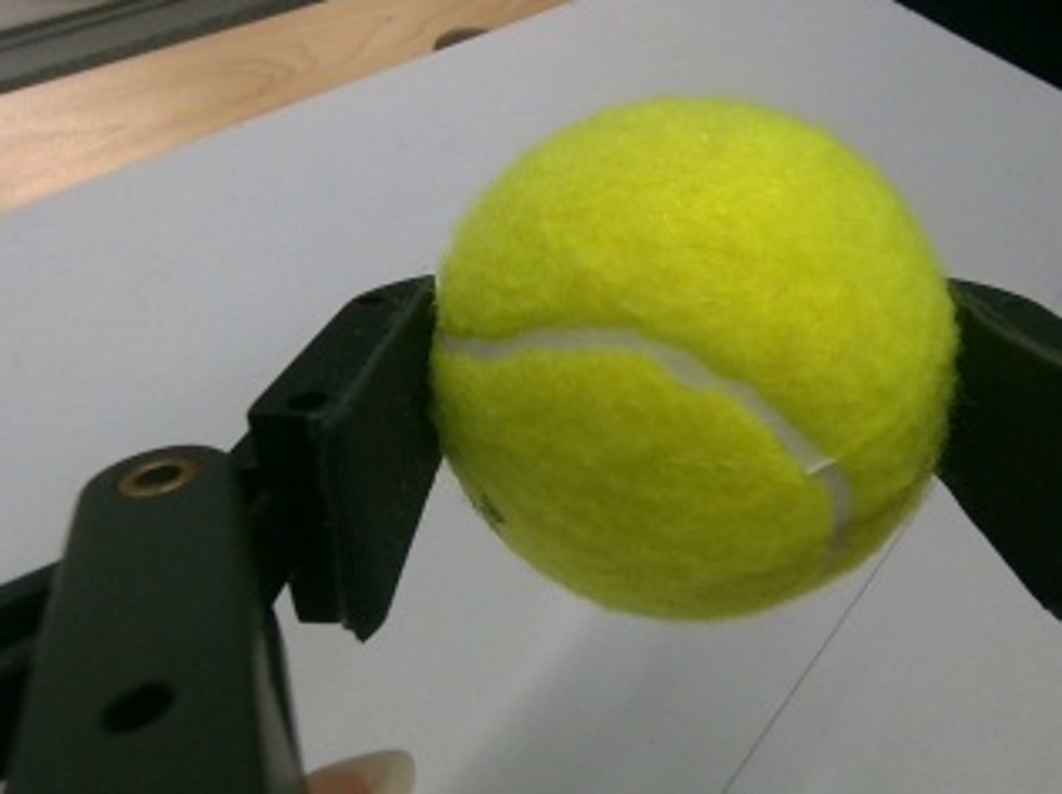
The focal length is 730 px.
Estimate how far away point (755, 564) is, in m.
0.086
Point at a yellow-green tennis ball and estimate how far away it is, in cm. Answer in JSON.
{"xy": [698, 333], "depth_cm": 7.8}
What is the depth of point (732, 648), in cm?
20.2
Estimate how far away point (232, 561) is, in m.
0.062
